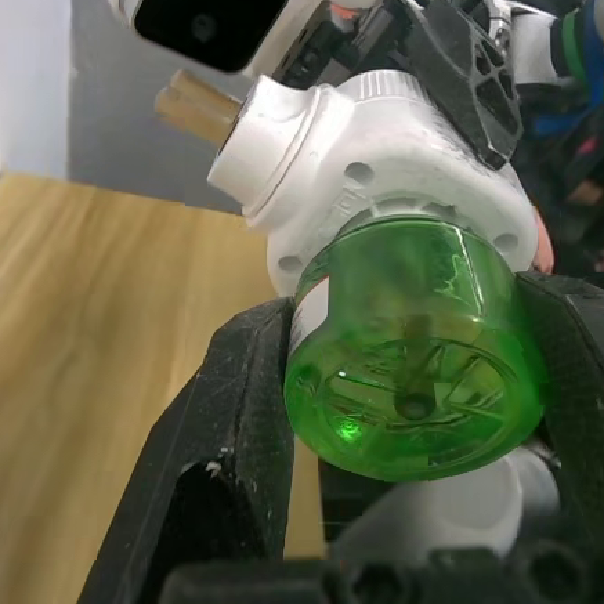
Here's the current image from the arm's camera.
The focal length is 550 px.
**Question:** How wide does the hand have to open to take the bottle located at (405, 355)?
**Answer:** Something like 0.040m.

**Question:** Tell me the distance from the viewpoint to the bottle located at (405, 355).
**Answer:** Depth: 0.083m.

